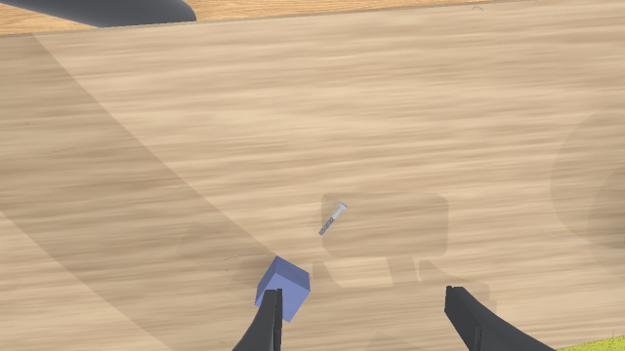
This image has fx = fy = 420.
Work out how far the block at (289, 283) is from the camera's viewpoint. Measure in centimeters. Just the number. 24.7
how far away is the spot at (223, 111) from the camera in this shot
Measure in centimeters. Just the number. 24.5
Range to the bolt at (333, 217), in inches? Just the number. 10.2
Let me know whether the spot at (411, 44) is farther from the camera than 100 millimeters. yep
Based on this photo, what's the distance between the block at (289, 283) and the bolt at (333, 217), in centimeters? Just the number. 4.8
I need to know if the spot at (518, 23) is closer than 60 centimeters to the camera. yep
